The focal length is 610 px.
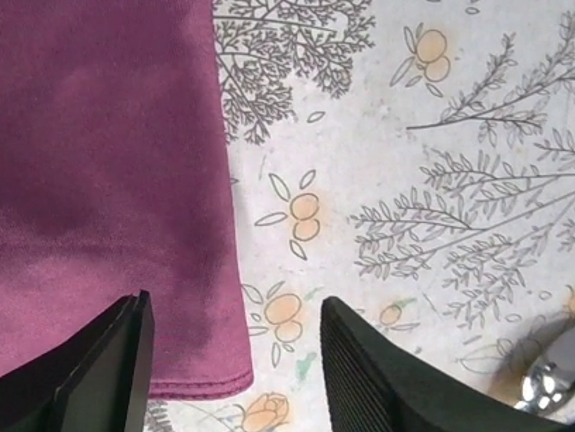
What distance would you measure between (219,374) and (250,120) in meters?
0.085

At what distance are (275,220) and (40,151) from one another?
0.239 ft

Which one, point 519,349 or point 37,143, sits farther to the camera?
point 519,349

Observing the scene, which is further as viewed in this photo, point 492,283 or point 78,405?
point 492,283

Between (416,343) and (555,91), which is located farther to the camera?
(416,343)

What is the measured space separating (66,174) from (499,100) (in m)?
0.138

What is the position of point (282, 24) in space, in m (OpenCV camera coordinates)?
(-0.002, -0.052, 0.167)

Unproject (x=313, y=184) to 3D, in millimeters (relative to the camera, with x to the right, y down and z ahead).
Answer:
(8, -10, 190)

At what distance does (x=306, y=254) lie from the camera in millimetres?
199

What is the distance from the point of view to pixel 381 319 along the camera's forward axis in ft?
0.728

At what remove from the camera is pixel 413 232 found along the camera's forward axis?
21.2cm

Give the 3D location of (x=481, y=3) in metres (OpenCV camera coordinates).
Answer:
(0.058, -0.064, 0.187)

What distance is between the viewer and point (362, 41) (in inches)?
7.01

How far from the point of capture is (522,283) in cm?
24.1

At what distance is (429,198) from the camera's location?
0.208 metres

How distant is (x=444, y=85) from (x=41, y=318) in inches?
5.59

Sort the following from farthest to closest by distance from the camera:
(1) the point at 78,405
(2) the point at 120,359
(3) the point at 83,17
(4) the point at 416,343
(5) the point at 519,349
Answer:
1. (5) the point at 519,349
2. (4) the point at 416,343
3. (3) the point at 83,17
4. (2) the point at 120,359
5. (1) the point at 78,405

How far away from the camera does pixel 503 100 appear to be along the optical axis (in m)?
0.204

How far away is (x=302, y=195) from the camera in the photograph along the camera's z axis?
19.0cm

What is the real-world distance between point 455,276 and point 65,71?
152 millimetres

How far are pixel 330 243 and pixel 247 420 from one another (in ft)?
0.239

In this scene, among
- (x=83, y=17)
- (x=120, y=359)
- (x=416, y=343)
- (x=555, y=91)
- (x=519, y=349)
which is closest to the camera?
(x=120, y=359)

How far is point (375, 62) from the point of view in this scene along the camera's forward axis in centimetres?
18.2
